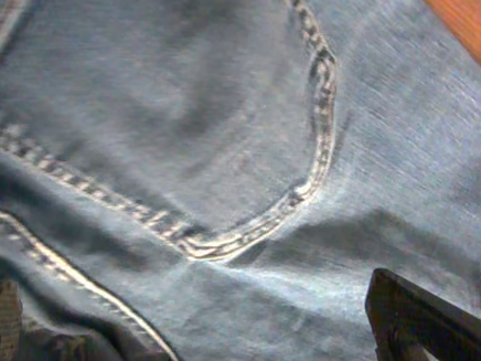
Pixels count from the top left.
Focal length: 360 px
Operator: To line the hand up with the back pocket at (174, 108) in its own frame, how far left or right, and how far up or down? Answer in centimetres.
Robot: 0.9 centimetres to the left, then 2.5 centimetres up
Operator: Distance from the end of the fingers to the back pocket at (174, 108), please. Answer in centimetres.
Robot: 8.4 centimetres
